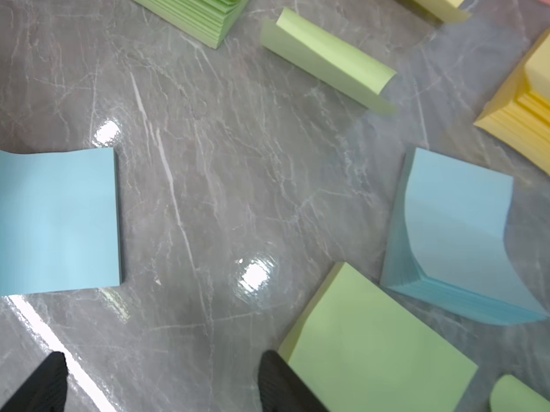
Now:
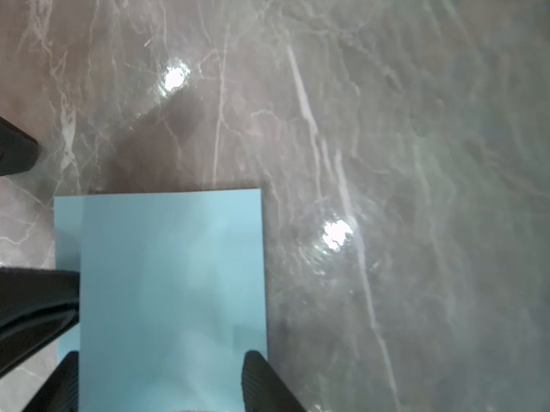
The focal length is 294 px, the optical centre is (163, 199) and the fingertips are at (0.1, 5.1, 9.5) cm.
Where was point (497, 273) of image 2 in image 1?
[234, 187]
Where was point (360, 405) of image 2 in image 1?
[174, 271]
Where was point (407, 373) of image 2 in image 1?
[197, 248]
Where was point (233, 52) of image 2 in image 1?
[101, 74]
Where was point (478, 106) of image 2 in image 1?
[220, 105]
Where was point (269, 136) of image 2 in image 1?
[121, 121]
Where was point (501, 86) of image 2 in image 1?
[229, 95]
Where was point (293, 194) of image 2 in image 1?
[134, 153]
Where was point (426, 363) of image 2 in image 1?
[206, 241]
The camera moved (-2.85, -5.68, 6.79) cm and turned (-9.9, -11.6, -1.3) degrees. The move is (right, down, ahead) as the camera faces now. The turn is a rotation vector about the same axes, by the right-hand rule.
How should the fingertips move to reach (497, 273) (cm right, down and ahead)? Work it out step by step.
In image 1: (234, 187)
Lens distortion: small
Corrected for the turn = (234, 187) rotated by (9.9, 11.6, 1.3) degrees = (305, 135)
Shift in x = 305 - 497 = -192 px
Pixels from centre = 305 - 163 = 142 px
Depth = (focal length * move right - pixels from centre * move ahead) / shift = (294 * (-2.85) - 142 * 6.79) / (-192) = (-837.9 - 964.18) / (-192) = -1802.08 / (-192) = 9.4 cm
Right of the camera ~ 10.7 cm
Down from the camera ~ 2.2 cm
Offset = (right, down, depth) - fingertips = (10.7, 2.2, 9.4) - (0.1, 5.1, 9.5) = (10.6, -2.9, -0.1) cm
Between the fingers? no
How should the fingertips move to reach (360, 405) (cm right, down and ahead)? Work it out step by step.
In image 1: (174, 271)
Lens distortion: small
Corrected for the turn = (174, 271) rotated by (9.9, 11.6, 1.3) degrees = (233, 221)
Shift in y = 221 - 405 = -184 px
Pixels from centre = 221 - 199 = 22 px
Depth = (focal length * move down - pixels from centre * move ahead) / shift = (294 * (-5.68) - 22 * 6.79) / (-184) = (-1669.92 - 149.38) / (-184) = -1819.3 / (-184) = 9.9 cm
Right of the camera ~ 6.7 cm
Down from the camera ~ 6.5 cm
Offset = (right, down, depth) - fingertips = (6.7, 6.5, 9.9) - (0.1, 5.1, 9.5) = (6.6, 1.4, 0.4) cm
Between the fingers? no
